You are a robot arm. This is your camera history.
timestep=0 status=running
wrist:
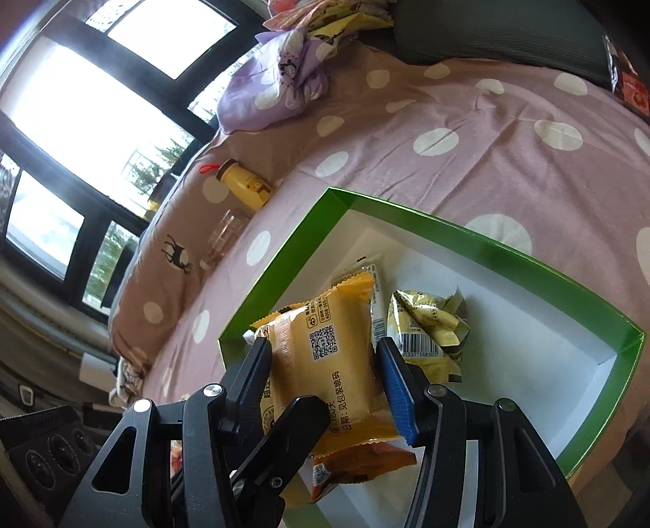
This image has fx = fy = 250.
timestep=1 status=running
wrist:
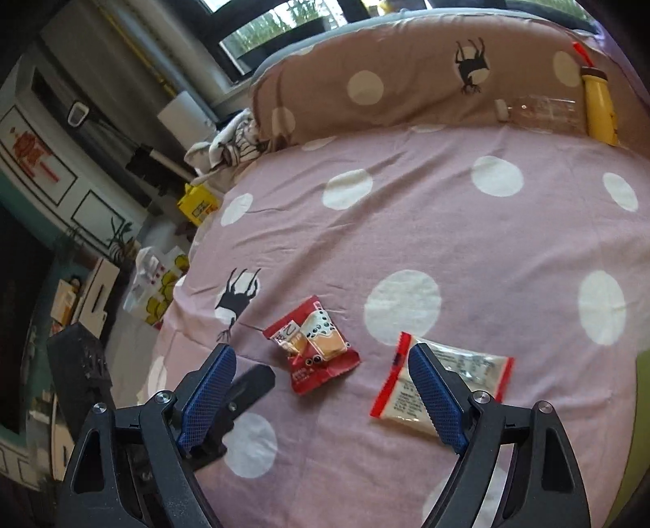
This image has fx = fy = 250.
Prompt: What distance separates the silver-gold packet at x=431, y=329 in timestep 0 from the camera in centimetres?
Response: 14.2

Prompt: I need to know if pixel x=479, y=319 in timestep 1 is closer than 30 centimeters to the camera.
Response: Yes.

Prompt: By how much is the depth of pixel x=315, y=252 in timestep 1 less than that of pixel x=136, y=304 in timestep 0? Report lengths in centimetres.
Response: 32.0

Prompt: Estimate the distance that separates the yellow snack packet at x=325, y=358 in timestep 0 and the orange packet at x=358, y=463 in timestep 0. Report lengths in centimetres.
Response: 8.3

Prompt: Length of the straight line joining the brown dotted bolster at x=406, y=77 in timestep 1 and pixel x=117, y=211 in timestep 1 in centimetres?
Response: 229.5

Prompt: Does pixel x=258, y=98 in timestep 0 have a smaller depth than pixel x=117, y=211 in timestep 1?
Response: Yes.

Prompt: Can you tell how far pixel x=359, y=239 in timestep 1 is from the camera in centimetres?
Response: 26.3

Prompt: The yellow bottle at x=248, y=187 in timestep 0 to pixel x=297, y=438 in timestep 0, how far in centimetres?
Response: 52.4

